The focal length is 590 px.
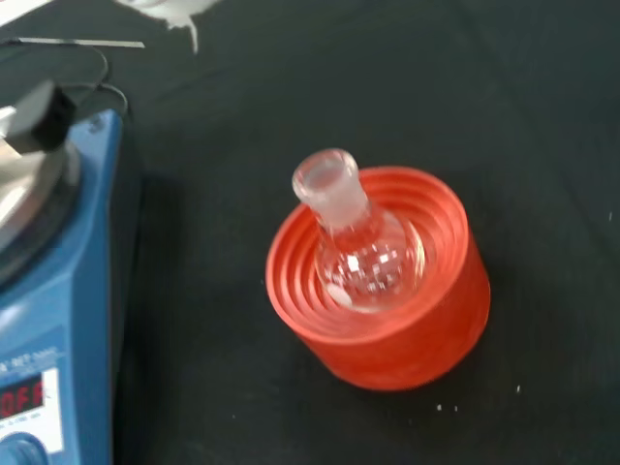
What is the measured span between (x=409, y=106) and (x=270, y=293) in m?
0.18

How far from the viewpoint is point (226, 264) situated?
1.177 feet

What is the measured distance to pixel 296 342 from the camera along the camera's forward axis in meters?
0.30

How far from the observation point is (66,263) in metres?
0.32

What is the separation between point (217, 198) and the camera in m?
0.40

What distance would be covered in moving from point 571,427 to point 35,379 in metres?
0.24

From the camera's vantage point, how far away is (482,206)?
0.31 meters

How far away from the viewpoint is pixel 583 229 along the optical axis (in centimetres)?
28.1

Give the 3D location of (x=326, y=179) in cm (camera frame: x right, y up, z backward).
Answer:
(0.6, 2.1, -23.0)

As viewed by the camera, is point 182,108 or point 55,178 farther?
point 182,108

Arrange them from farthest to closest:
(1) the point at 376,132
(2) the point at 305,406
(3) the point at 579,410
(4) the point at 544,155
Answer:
1. (1) the point at 376,132
2. (4) the point at 544,155
3. (2) the point at 305,406
4. (3) the point at 579,410

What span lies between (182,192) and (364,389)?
8.33 inches

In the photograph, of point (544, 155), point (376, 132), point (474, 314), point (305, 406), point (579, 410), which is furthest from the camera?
point (376, 132)

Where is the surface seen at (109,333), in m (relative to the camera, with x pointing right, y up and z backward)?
(-0.109, -0.054, -0.321)

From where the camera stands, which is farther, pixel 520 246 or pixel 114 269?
pixel 114 269

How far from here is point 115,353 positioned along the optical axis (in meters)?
0.33

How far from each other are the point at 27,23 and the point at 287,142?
1.695 feet

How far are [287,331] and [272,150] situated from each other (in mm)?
147

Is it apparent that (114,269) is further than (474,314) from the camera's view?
Yes

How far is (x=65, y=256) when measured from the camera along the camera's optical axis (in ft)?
1.07

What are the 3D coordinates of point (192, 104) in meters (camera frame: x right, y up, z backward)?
(-0.098, 0.106, -0.484)

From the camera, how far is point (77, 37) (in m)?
0.66

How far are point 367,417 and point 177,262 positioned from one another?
16.9 centimetres
